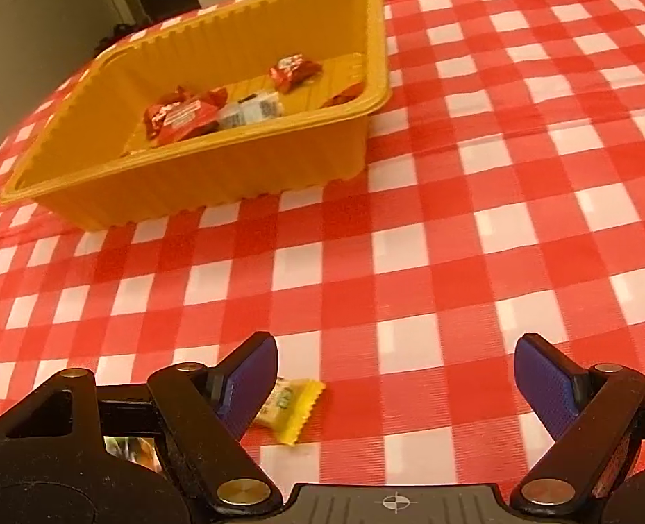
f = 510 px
- Let me know the depth of the yellow candy at 289,408. In inches, please. Digits only.
= 8.8
- Determine whether point 353,66 is located at a distance greater than 8.5 in from the camera. (Y/N)
= Y
- How far is it from point 546,139 over to the yellow candy at 289,408 (inches)? Digits only.
= 8.1
- Give me the range from the camera to point 162,69. In inches, please. Digits only.
= 17.4
- How much extra depth does point 250,165 have over point 371,320 (inches)? Digits only.
= 1.9
